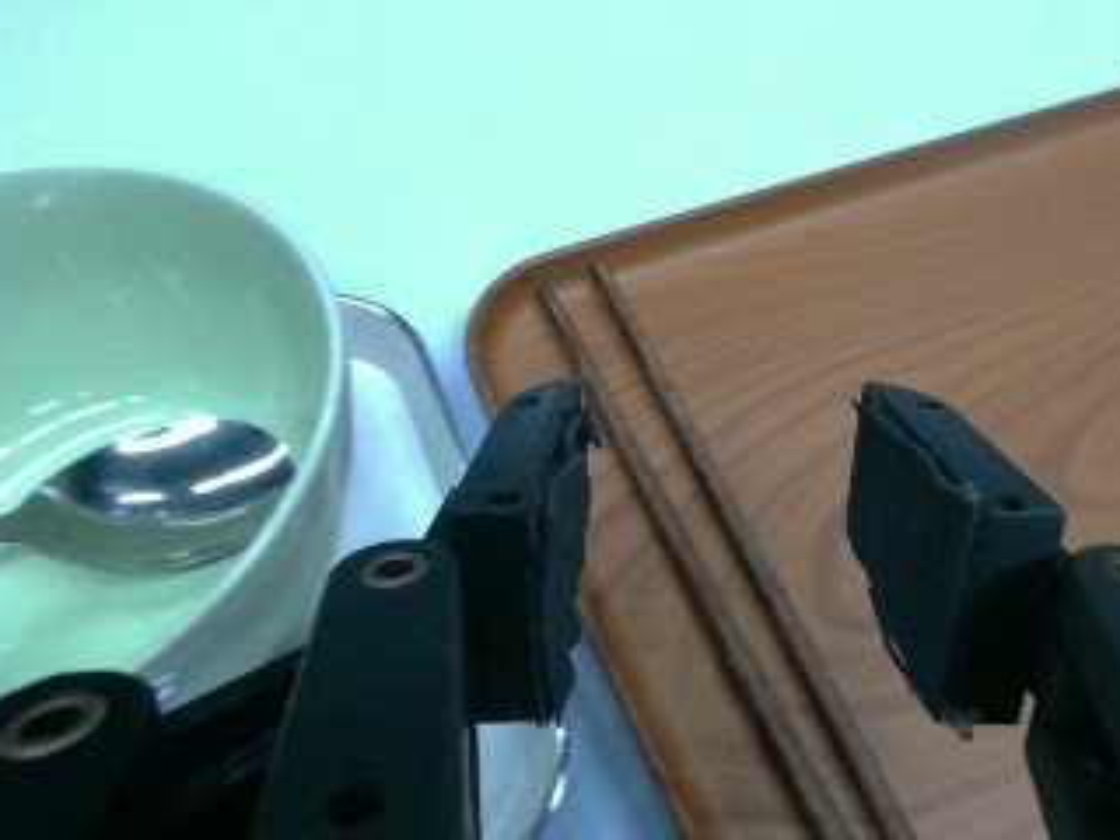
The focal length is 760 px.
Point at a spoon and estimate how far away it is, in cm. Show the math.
Position in the image: (159, 502)
Edge pixels: (84, 456), (123, 569)
Span in pixels = √((123 − 84)² + (569 − 456)²) = 120 px
True span ≈ 2.5 cm
Depth = focal length × true span ÷ span in pixels = 760 × 2.5 ÷ 120 = 15.8 cm
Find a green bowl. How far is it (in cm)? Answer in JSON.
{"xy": [124, 309], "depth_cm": 17.0}
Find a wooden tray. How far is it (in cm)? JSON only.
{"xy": [1100, 271], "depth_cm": 24.8}
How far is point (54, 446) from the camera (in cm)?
17.4
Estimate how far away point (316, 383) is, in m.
0.159
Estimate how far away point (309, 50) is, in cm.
28.9
